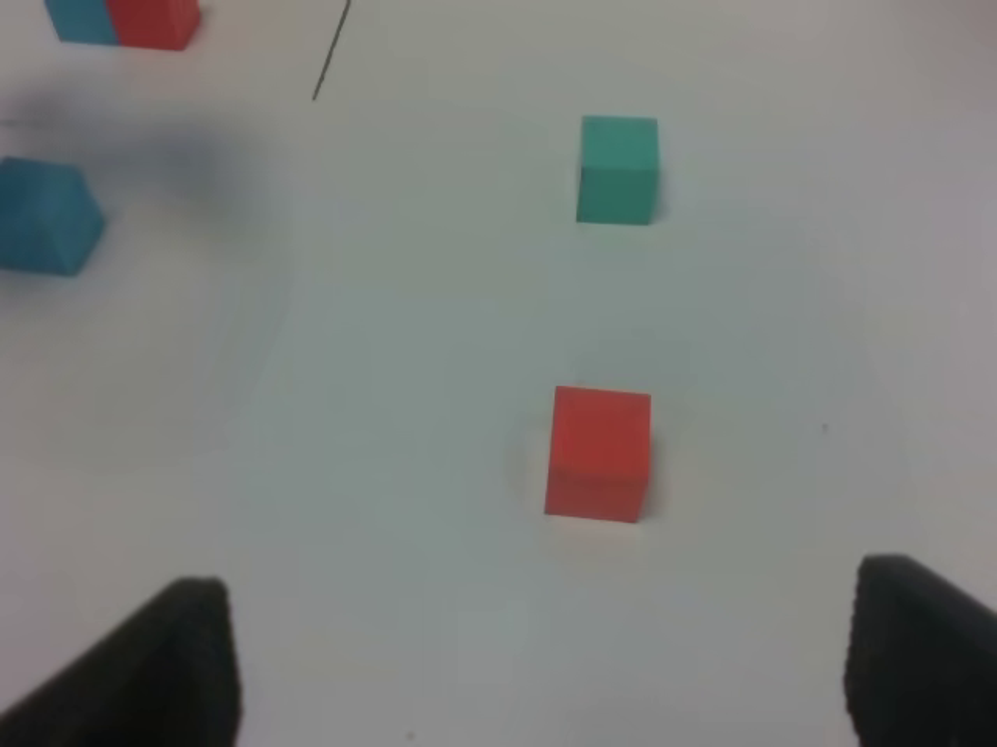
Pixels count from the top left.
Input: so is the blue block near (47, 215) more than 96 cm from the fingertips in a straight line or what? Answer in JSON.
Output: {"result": false}
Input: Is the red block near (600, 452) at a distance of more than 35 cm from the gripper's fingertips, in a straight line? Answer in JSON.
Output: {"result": false}
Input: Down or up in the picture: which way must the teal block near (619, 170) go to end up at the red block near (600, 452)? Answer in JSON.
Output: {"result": "down"}
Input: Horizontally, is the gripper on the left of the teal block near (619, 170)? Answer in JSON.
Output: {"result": true}
